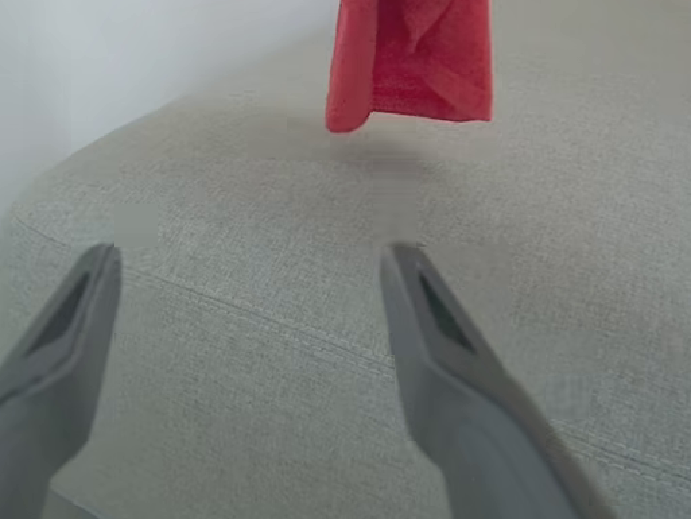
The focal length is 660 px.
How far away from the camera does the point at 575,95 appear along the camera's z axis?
0.58 meters

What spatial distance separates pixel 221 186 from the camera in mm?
427

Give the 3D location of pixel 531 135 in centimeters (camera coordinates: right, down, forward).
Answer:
(13.8, -9.3, 50.6)

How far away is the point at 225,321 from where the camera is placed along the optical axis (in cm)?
36.6

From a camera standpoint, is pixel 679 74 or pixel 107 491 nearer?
pixel 107 491

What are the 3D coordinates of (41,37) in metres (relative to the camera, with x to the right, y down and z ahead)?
(-0.286, -0.212, 0.574)

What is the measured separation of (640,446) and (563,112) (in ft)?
1.03

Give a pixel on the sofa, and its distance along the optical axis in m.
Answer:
[621, 332], 0.346 m

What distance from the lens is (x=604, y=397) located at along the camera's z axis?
0.33m

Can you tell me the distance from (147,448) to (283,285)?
14.2 cm

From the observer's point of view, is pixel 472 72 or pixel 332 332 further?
pixel 472 72

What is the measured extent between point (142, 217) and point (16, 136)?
0.883 ft

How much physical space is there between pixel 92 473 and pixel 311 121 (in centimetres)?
30.8

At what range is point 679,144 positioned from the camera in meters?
0.51

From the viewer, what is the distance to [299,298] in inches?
14.30

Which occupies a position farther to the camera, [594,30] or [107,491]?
[594,30]

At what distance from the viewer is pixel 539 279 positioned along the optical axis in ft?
1.22

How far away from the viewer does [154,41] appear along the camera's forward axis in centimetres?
72.3
